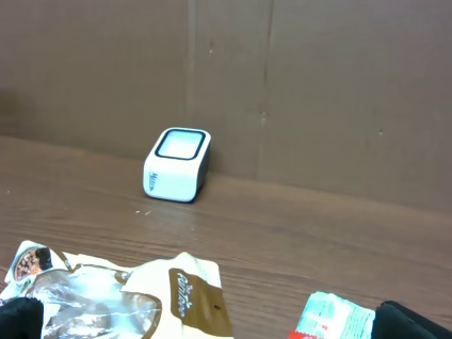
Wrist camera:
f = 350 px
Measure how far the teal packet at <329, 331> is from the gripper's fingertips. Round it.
9 inches

